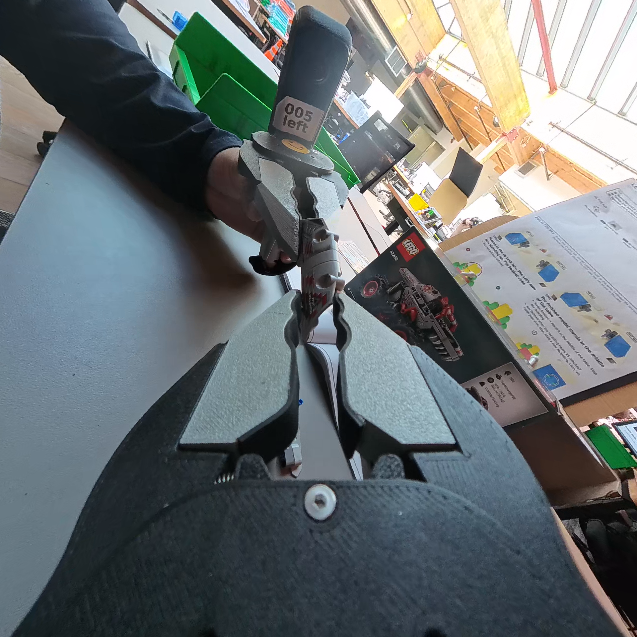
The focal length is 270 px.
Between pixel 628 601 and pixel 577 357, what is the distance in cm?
193.6

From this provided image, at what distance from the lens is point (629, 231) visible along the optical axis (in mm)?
439

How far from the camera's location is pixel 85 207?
0.687 ft

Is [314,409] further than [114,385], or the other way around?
[314,409]

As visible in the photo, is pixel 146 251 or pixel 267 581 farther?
pixel 146 251

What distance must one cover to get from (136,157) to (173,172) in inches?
1.39

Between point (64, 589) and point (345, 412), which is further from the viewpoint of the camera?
point (345, 412)

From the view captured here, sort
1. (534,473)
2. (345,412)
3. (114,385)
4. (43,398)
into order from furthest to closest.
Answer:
(534,473), (114,385), (43,398), (345,412)

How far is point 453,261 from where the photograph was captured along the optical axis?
1.573ft

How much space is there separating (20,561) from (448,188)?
2.501 metres

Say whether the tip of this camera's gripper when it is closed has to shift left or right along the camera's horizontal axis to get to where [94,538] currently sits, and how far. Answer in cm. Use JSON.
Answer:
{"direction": "left", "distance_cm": 4.0}

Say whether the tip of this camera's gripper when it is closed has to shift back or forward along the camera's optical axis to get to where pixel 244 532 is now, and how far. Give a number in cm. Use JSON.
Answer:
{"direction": "back", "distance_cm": 10.7}

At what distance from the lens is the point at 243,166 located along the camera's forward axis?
0.635 feet

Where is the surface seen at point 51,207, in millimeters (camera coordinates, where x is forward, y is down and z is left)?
(192, -80, 192)

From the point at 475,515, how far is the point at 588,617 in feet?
0.058

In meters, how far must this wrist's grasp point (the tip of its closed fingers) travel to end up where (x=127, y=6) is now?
0.773

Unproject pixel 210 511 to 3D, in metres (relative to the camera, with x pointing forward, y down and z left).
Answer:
(0.048, 0.035, 0.020)

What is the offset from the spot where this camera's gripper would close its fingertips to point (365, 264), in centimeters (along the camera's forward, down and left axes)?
(42.7, -10.3, -10.3)

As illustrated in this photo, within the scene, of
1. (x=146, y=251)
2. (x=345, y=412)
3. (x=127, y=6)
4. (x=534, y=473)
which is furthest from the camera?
(x=127, y=6)

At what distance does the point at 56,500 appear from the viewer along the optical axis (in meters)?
0.118

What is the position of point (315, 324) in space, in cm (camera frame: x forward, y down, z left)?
(14.1, 0.3, 0.2)

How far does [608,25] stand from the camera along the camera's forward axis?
173.99 inches

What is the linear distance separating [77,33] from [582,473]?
0.610 m

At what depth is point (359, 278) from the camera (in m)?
0.408

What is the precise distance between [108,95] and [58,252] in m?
0.155

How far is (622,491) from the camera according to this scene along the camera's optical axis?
4.039 ft

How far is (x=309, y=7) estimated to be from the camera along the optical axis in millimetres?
183
